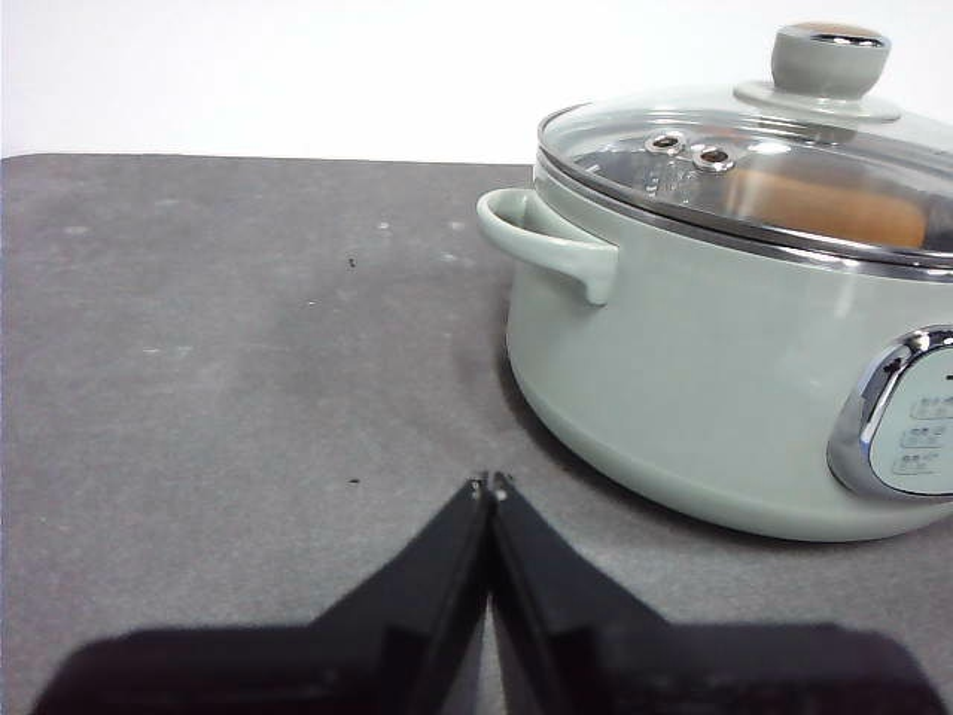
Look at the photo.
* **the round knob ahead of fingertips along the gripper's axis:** 191 millimetres
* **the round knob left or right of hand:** right
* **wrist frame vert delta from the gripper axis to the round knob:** 89 millimetres up
